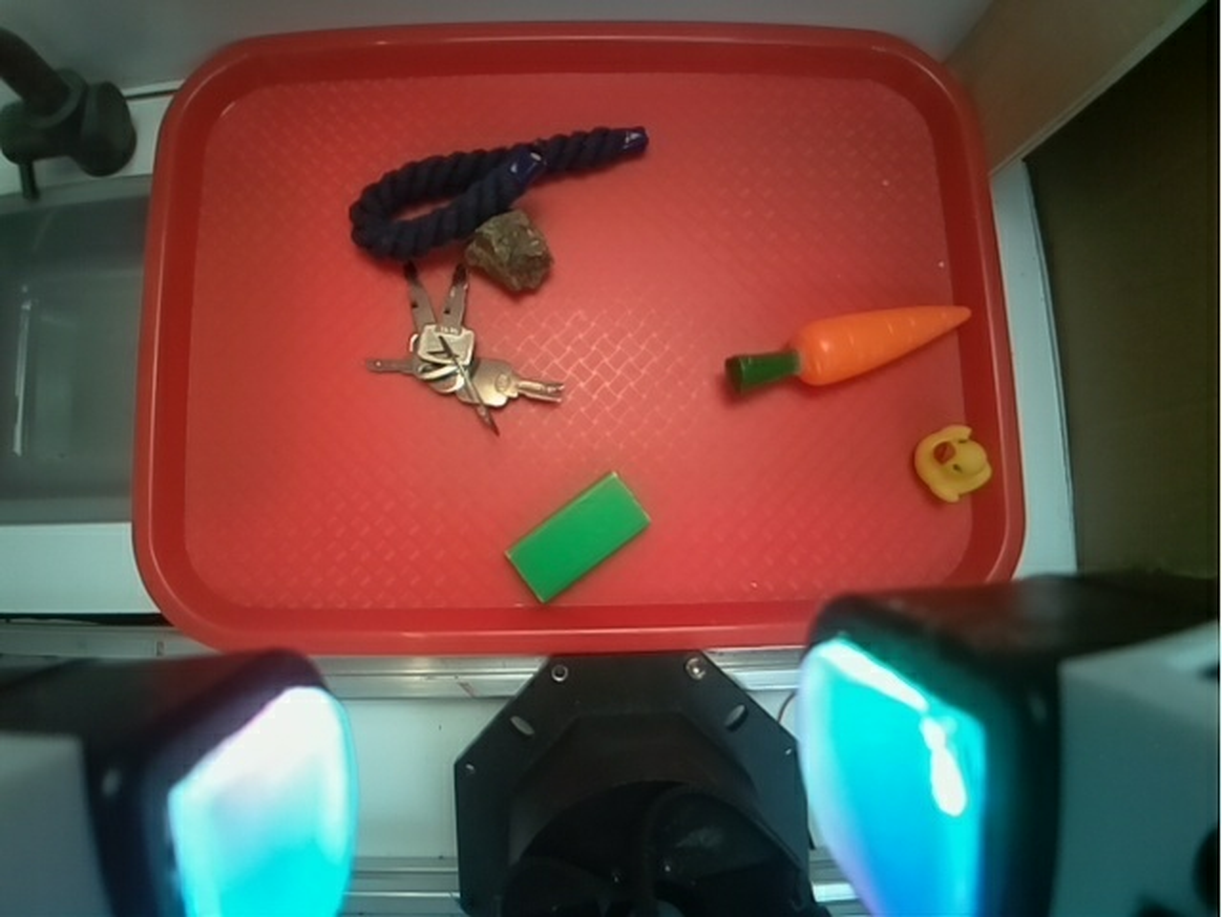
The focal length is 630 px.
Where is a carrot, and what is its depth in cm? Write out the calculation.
Location: (852, 346)
Edges: (841, 317), (857, 378)
Apparent span = sqrt((857 - 841)**2 + (378 - 317)**2) = 63 px
Physical span ~ 2.9 cm
Distance = focal length * physical span / apparent span = 630 * 2.9 / 63 = 29.0 cm
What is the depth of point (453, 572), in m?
0.287
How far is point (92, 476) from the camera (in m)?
0.292
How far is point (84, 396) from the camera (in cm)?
29.4
